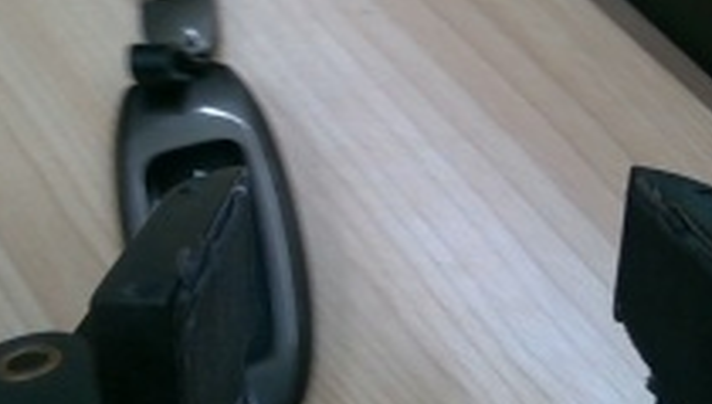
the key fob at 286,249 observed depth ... 171 millimetres
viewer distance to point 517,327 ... 182 millimetres
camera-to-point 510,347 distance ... 180 millimetres
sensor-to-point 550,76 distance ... 202 millimetres
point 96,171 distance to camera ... 195 millimetres
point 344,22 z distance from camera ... 208 millimetres
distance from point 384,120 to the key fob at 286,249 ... 49 millimetres
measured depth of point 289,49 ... 205 millimetres
